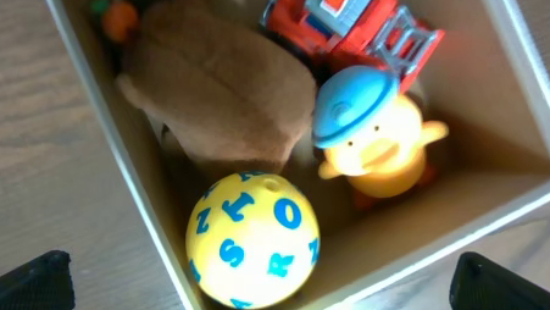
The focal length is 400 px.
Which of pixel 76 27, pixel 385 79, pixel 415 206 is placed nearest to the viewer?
pixel 76 27

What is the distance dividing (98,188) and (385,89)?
0.626ft

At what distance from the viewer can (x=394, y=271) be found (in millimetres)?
178

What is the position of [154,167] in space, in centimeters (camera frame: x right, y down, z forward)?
(-6.6, 0.7, 21.4)

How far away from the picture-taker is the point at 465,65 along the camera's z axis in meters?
0.217

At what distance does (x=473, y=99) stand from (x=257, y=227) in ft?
0.470

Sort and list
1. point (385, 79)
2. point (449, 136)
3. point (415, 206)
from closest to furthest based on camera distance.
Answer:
point (385, 79) < point (415, 206) < point (449, 136)

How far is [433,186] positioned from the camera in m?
0.260

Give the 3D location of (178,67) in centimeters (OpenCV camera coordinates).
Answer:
(-4.6, -4.1, 18.4)

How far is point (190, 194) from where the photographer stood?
10.30 inches

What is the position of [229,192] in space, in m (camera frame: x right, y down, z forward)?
(-0.021, 0.017, 0.182)

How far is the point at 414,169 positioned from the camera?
22.8 cm

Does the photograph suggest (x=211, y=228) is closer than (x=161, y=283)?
Yes

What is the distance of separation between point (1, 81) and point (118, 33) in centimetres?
10.4

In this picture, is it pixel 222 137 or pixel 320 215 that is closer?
pixel 222 137

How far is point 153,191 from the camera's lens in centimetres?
18.1

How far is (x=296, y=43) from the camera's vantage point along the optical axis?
8.38 inches

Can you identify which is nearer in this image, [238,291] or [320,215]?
[238,291]

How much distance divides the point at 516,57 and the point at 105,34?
0.207 m

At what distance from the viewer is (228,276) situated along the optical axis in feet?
0.567

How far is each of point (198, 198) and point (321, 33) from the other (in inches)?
5.17

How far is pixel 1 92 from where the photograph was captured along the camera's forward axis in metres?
0.247

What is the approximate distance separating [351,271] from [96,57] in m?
0.158
